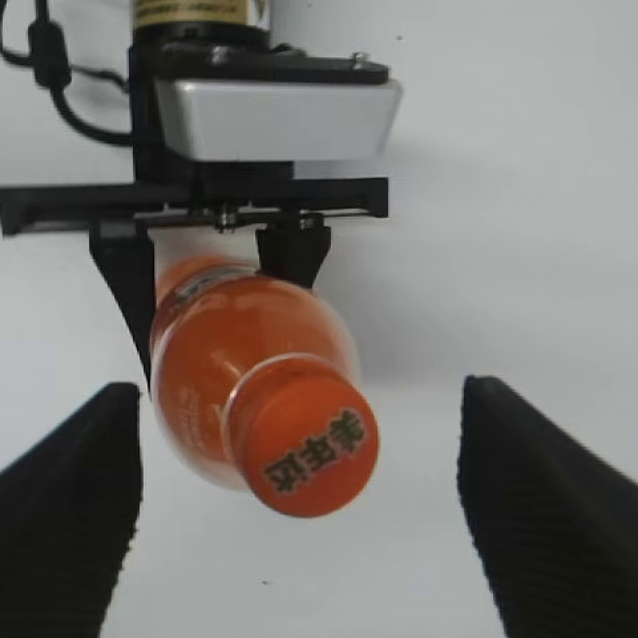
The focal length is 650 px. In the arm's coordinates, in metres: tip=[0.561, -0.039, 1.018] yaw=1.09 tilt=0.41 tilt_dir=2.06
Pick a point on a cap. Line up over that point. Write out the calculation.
Cap: pixel (306, 451)
Where the gripper would land: (298, 422)
Error right in the picture ≈ 0.001 m
Error up in the picture ≈ -0.006 m
Picture right, in the arm's axes = (cos(yaw), sin(yaw)) = (cos(1.09), sin(1.09)) = (0.462, 0.887)
Picture up, in the arm's axes = (-sin(yaw), cos(yaw)) = (-0.887, 0.462)
Move = error right × picture right + error up × picture up = 0.001 × (0.462, 0.887) + (-0.006) × (-0.887, 0.462) = (0.006, -0.002) m
Goal = tip + move = (0.561, -0.039) + (0.006, -0.002) = (0.567, -0.041) m
Length of the move = √(0.006² + (-0.002)²) = 0.006 m
Already lined up (within 0.02 m)? 0.006 < 0.02, so yes
